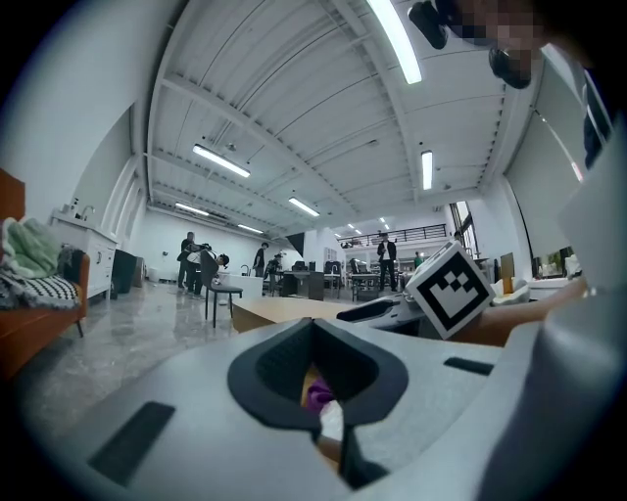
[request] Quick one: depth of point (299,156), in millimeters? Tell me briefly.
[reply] The distance between the lens and point (299,156) is 2609 millimeters.
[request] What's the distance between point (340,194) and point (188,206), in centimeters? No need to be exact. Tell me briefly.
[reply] Point (188,206) lies at a distance from point (340,194) of about 468 centimeters.
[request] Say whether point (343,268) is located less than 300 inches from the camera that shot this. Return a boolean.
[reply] True
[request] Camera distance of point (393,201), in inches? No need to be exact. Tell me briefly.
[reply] Point (393,201) appears at a camera distance of 155 inches.
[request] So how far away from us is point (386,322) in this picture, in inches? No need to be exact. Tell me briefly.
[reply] Measured from the camera, point (386,322) is 6 inches away.
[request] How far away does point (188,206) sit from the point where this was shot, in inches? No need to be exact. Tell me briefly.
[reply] Point (188,206) is at a depth of 151 inches.
